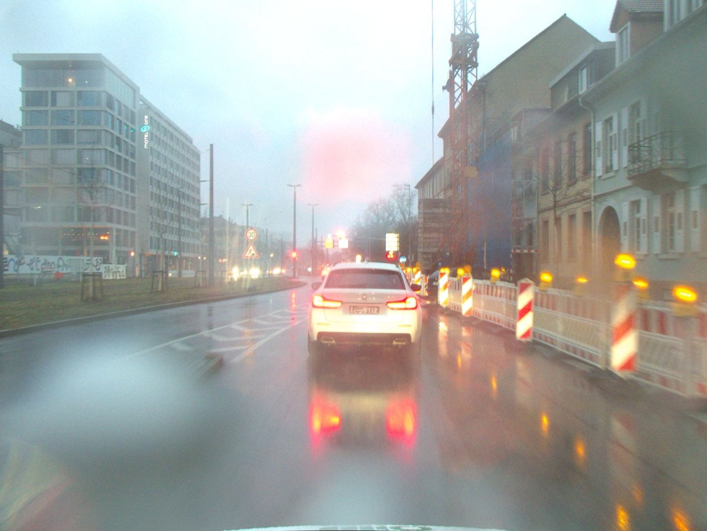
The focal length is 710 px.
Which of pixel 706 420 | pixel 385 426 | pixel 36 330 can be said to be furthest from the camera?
pixel 36 330

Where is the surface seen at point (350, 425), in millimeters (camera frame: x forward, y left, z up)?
(10244, 49, -2188)

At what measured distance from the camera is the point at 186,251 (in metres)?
33.1

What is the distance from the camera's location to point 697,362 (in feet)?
26.4

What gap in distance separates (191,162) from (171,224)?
14.8ft

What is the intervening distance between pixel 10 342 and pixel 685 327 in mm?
11257

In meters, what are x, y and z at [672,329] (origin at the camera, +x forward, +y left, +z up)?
(8.24, -3.65, -0.70)

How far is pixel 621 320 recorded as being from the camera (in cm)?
873

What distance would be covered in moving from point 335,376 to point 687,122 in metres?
18.1

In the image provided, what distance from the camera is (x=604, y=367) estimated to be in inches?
344

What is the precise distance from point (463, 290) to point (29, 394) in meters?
13.9

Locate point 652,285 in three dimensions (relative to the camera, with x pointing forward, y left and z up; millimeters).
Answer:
(8122, -3371, -210)

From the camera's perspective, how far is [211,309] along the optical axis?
33405 mm

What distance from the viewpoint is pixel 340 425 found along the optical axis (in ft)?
33.5

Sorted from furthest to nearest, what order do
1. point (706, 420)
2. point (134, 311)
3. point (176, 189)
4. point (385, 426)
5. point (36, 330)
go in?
point (176, 189)
point (134, 311)
point (36, 330)
point (385, 426)
point (706, 420)

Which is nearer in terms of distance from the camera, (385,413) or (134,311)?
(385,413)

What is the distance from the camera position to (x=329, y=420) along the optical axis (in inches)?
404

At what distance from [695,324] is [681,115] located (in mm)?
17806

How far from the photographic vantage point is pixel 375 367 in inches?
406

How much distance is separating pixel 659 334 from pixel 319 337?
455cm

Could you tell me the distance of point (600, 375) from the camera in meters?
8.80

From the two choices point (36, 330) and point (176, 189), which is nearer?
point (36, 330)
